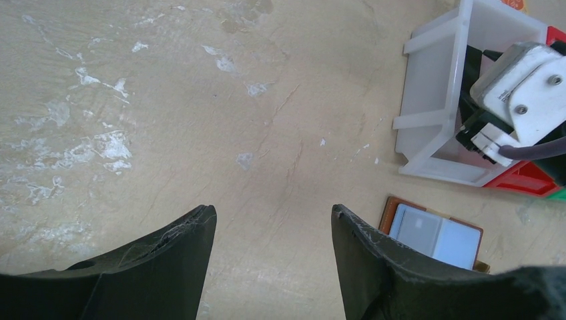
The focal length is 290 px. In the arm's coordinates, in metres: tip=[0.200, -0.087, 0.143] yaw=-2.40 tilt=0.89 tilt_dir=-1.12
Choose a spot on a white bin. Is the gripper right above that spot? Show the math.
White bin: pixel (484, 25)
Spot straight below the gripper: (231, 190)
Error right in the image: about 0.254 m
Error up in the image: about 0.174 m
Image right, in the arm's axes = (cos(yaw), sin(yaw)) = (cos(-2.40), sin(-2.40)) = (-0.737, -0.675)
Image up, in the arm's axes = (-sin(yaw), cos(yaw)) = (0.675, -0.737)
Move = error right * image right + error up * image up = 0.254 * (-0.737, -0.675) + 0.174 * (0.675, -0.737) = (-0.070, -0.300) m
Target = tip + move = (0.200, -0.087) + (-0.070, -0.300) = (0.130, -0.387) m
Length of the move = sqrt((-0.070)^2 + (-0.300)^2) = 0.308 m
Lined up (within 0.02 m)? 0.308 >= 0.02, so no
